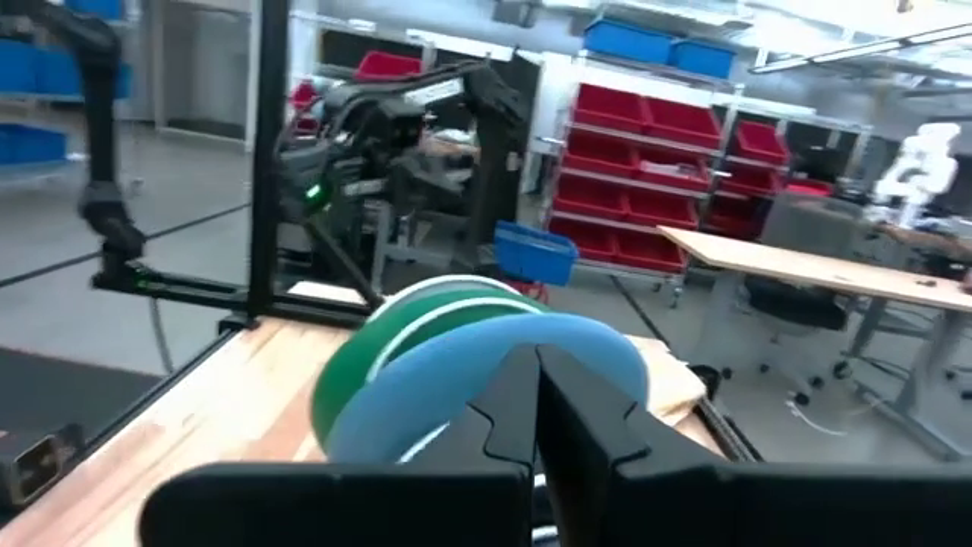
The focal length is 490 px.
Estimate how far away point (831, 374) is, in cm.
317.0
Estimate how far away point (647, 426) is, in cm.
6.7
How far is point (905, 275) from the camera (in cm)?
268.4
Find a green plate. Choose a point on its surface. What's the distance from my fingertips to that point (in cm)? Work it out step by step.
Where the fingertips would meet: pixel (535, 360), depth ≈ 10.9 cm
Green plate: pixel (380, 342), depth ≈ 36.2 cm
Forward = object depth - fingertip depth = 36.2 - 10.9 = 25.3 cm
Right of the fingertips ≈ -9.0 cm
Down from the fingertips ≈ 3.0 cm
Straight-line distance = √(forward² + right² + down²) = √(25.3² + (-9.0)² + 3.0²) = 27.0 cm
